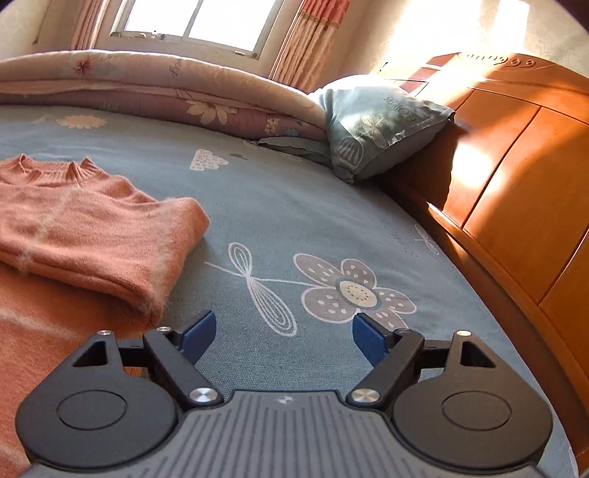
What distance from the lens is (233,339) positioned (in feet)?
0.634

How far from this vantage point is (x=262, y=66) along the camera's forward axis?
6.277ft

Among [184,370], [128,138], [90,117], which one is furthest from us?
[90,117]

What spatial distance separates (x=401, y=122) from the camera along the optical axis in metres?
0.624

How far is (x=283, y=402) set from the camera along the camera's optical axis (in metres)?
0.056

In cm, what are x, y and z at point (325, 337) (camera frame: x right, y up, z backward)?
(3.5, -7.3, -22.7)

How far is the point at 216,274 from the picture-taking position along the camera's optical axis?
246 millimetres

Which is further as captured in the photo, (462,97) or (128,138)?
(462,97)

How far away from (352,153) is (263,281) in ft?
1.852

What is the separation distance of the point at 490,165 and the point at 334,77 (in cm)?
203.5

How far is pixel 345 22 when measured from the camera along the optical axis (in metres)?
1.683

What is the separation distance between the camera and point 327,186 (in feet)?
2.027

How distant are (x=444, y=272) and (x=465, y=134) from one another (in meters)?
0.397

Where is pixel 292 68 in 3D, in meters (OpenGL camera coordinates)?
(0.056, 1.454, -1.808)

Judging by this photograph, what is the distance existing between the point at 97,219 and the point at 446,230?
25.17 inches

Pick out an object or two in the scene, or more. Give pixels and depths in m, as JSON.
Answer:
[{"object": "orange wooden headboard", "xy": [515, 177], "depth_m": 0.393}, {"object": "blue-grey pillow", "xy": [378, 128], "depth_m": 0.653}, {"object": "bare sheet", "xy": [295, 206], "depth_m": 0.444}]

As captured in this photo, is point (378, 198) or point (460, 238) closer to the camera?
point (460, 238)

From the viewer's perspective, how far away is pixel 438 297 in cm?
35.8
